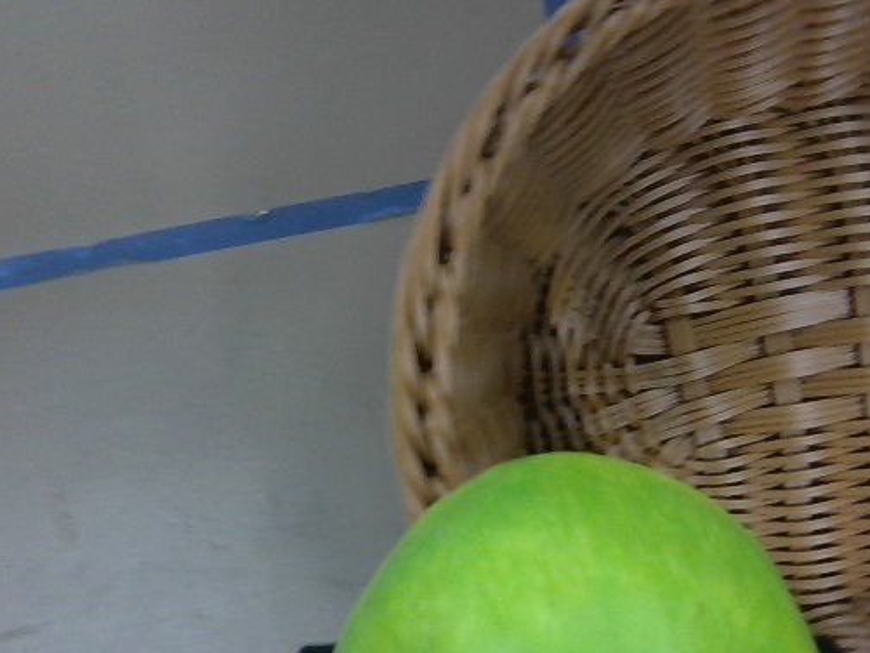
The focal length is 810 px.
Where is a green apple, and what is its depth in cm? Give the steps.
Position in the image: (577, 627)
Endpoints: (346, 622), (804, 622)
Apparent size = 804 - 346 = 458 px
True size ~ 8.2 cm
Distance = focal length * true size / apparent size = 810 * 8.2 / 458 = 14.5 cm
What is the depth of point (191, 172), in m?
0.260
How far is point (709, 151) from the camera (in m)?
0.262
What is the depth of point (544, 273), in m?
0.262
